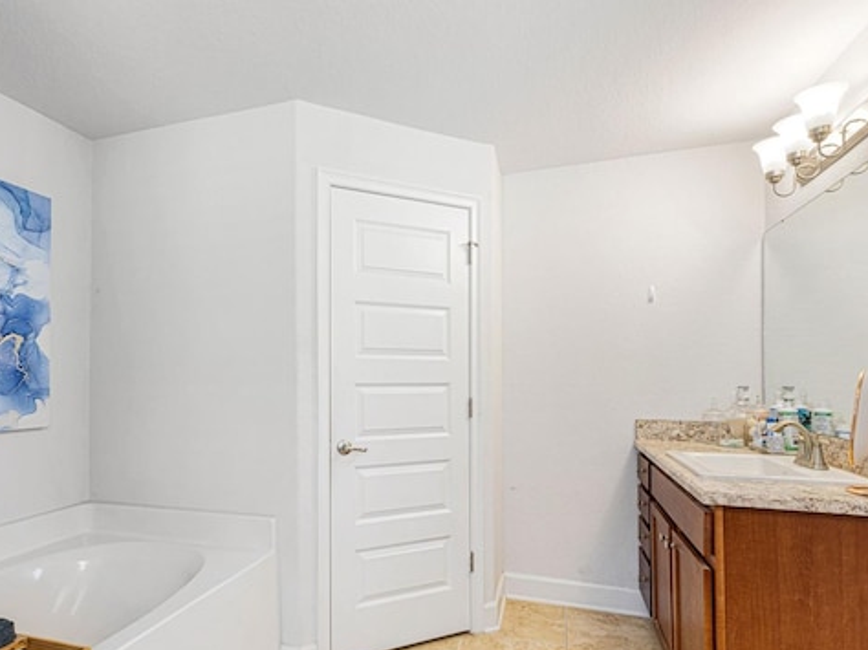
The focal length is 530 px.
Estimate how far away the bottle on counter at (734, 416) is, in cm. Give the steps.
Edge pixels: (739, 385), (736, 446)
True span ≈ 29.5 cm
Span in the image = sqrt((739 - 736)^2 + (446 - 385)^2) = 61 px
Depth = focal length * true span / span in the image = 530 * 29.5 / 61 = 256.3 cm
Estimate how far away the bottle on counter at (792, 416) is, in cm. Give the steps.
Edge pixels: (785, 385), (791, 453)
True span ≈ 28.3 cm
Span in the image = sqrt((791 - 785)^2 + (453 - 385)^2) = 68 px
Depth = focal length * true span / span in the image = 530 * 28.3 / 68 = 220.6 cm
